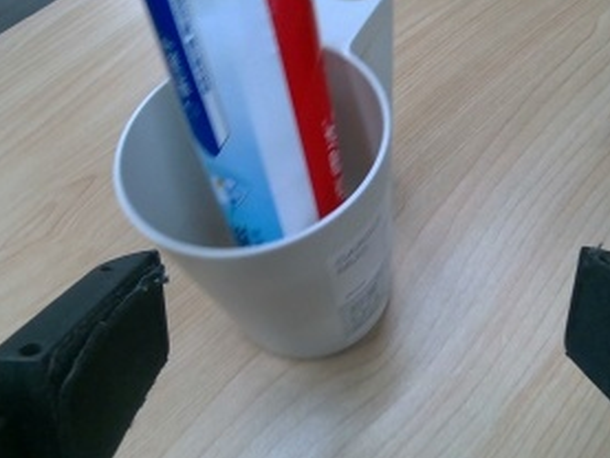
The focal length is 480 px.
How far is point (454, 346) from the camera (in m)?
0.185
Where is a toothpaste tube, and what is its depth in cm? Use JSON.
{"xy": [234, 25], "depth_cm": 11.2}
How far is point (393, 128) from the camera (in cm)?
24.7
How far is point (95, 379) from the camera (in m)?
0.070
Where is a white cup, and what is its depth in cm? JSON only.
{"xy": [302, 287], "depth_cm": 13.2}
